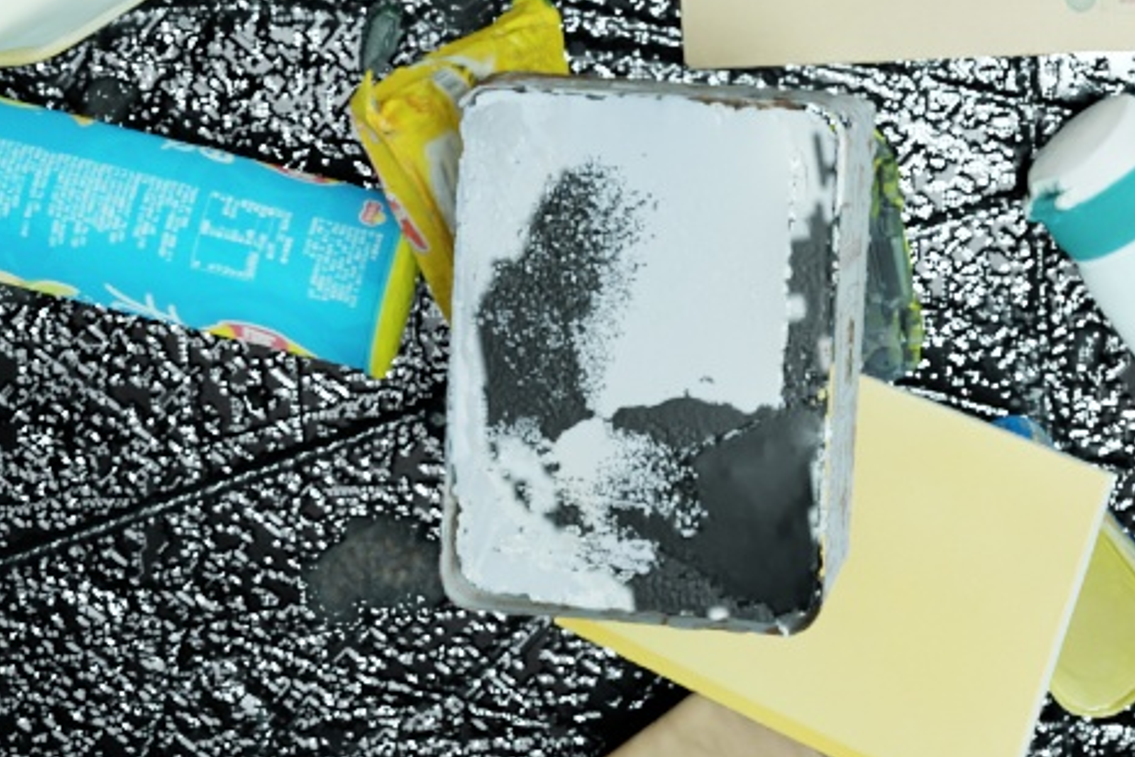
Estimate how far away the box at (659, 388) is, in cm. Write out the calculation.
Edges: (659, 81), (659, 623)
Actual span ≈ 19.1 cm
Span in the image = 623 - 81 = 542 px
Focal length ≈ 2240 px
Distance = focal length · actual span / span in the image = 2240 · 19.1 / 542 = 78.9 cm
